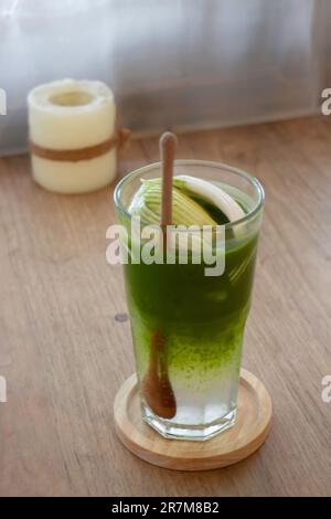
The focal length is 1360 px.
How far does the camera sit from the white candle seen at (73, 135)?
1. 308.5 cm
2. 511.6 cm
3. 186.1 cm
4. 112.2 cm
4
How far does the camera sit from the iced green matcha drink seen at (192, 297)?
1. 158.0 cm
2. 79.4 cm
2
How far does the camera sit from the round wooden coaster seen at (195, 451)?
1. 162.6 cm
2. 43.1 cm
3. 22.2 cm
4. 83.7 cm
4
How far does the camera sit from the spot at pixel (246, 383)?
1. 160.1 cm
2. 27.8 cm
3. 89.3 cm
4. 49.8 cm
3
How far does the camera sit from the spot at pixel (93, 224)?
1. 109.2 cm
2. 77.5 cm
1
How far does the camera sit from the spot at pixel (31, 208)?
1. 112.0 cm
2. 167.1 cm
1
